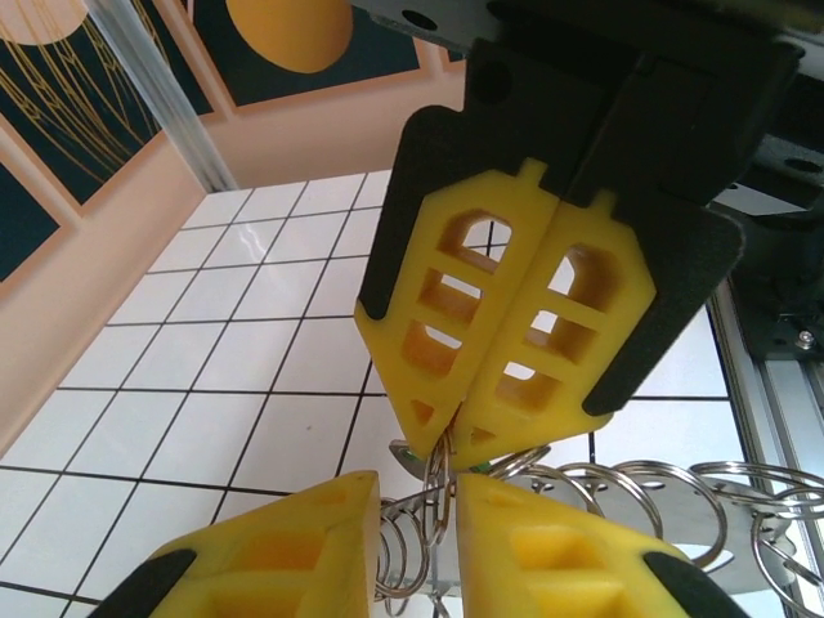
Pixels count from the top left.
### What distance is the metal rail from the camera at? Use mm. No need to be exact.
Around 380 millimetres.

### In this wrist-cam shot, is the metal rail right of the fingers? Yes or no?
Yes.

